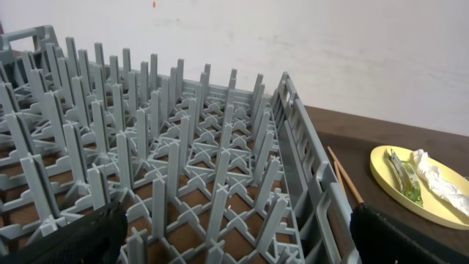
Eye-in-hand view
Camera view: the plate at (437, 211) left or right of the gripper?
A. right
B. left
A
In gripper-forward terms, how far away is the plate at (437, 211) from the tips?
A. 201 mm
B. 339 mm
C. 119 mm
A
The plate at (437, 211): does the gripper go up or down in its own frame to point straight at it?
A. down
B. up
A
